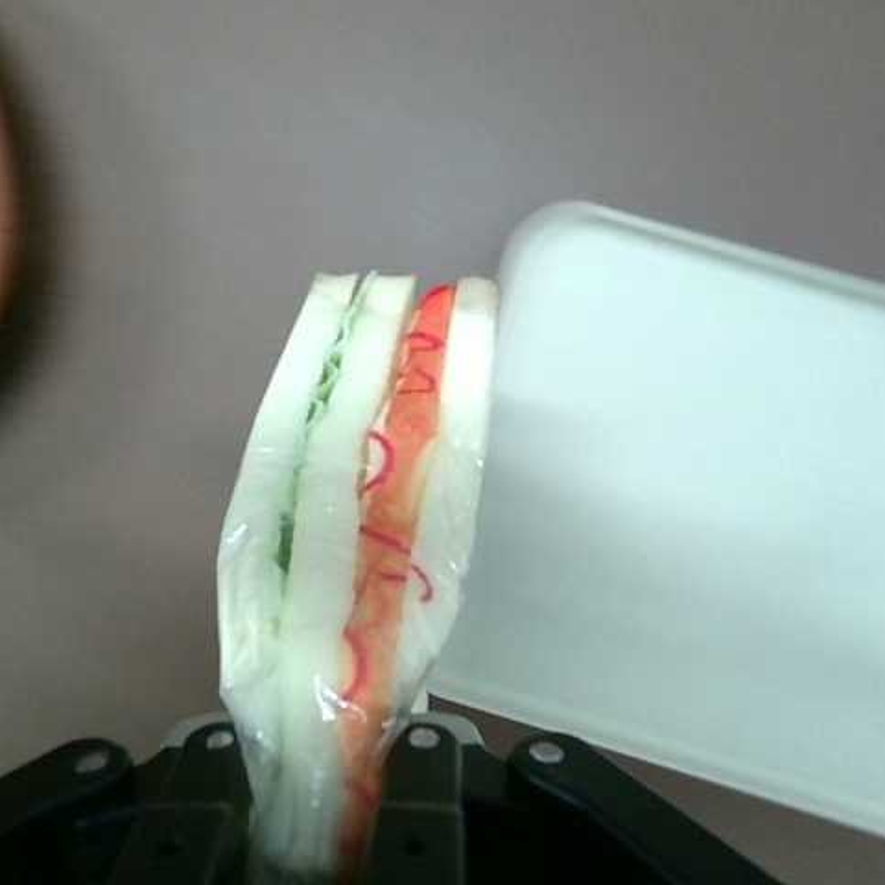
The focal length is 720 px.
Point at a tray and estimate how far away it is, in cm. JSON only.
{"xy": [751, 537], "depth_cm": 36.2}
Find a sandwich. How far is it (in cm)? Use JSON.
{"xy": [354, 590], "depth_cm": 12.4}
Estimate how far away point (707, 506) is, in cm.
36.2
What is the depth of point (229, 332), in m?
0.375
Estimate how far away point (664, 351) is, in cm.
35.2
